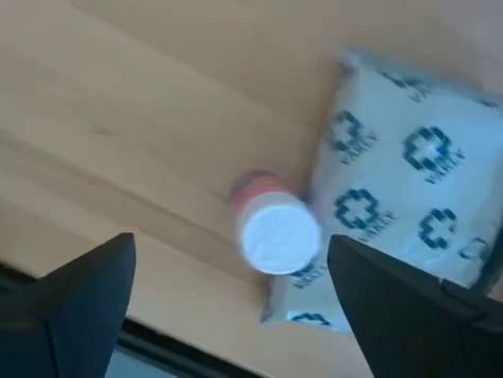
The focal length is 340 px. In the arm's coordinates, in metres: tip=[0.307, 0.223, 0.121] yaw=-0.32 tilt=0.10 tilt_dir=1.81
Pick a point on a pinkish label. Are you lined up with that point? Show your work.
Pinkish label: at (277, 233)
Going straight down, the gripper lands at: (231, 169)
Gap right in the picture ≈ 0.020 m
Gap up in the picture ≈ -0.011 m
Picture right, in the arm's axes = (cos(yaw), sin(yaw)) = (cos(-0.32), sin(-0.32)) = (0.949, -0.315)
Picture up, in the arm's axes = (-sin(yaw), cos(yaw)) = (0.315, 0.949)
Move = gap right × picture right + gap up × picture up = 0.020 × (0.949, -0.315) + (-0.011) × (0.315, 0.949) = (0.016, -0.017) m
Target = tip + move = (0.307, 0.223) + (0.016, -0.017) = (0.323, 0.206) m
Length of the move = √(0.016² + (-0.017)²) = 0.023 m
Lined up (within 0.02 m)? 0.023 ≥ 0.02, so no
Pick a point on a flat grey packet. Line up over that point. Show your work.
Flat grey packet: at (415, 180)
Going straight down, the gripper lands at: (231, 169)
Gap right in the picture ≈ 0.091 m
Gap up in the picture ≈ 0.007 m, after correcting for the viewing angle (in raw pixels, the point is below the landing spot)
Picture right, in the arm's axes = (cos(yaw), sin(yaw)) = (cos(-0.32), sin(-0.32)) = (0.949, -0.315)
Picture up, in the arm's axes = (-sin(yaw), cos(yaw)) = (0.315, 0.949)
Move = gap right × picture right + gap up × picture up = 0.091 × (0.949, -0.315) + 0.007 × (0.315, 0.949) = (0.089, -0.022) m
Target = tip + move = (0.307, 0.223) + (0.089, -0.022) = (0.396, 0.201) m
Length of the move = √(0.089² + (-0.022)²) = 0.092 m
Already lined up (within 0.02 m)? 0.092 ≥ 0.02, so no
